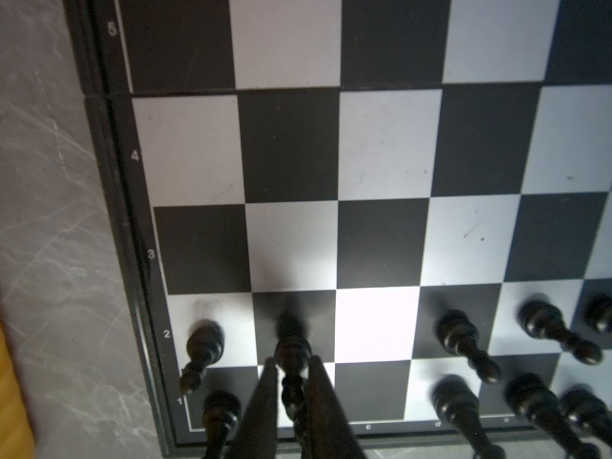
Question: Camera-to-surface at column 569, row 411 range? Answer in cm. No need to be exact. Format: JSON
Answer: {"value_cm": 13}

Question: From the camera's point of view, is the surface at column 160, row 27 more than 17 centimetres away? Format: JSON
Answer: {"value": false}

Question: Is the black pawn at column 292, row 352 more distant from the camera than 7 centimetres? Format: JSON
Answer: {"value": true}

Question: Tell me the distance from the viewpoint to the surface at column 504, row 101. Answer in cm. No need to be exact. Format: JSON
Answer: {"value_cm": 9}

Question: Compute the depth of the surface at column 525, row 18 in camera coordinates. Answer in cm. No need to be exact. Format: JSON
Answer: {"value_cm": 9}

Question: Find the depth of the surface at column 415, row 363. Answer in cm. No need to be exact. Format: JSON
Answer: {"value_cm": 12}

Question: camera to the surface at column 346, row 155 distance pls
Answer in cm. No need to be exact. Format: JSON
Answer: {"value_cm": 10}

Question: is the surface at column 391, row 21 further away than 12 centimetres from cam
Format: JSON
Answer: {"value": false}

